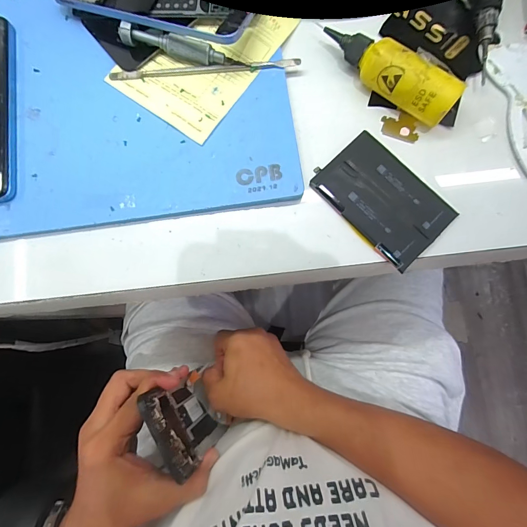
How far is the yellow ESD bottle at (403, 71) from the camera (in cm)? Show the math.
Edges: (323, 28), (453, 106)
Physical size ≈ 12.6 cm
Size in pixels = √((453 - 323)² + (106 - 28)²) = 152 px
Focal length ≈ 320 px
Distance = focal length · physical size / size in pixels = 320 · 12.6 / 152 = 26.5 cm
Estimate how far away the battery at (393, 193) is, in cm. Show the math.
Edges: (337, 154), (431, 244)
Physical size ≈ 10.7 cm
Size in pixels = √((431 - 337)² + (244 - 154)²) = 130 px
Distance = focal length · physical size / size in pixels = 320 · 10.7 / 130 = 26.3 cm
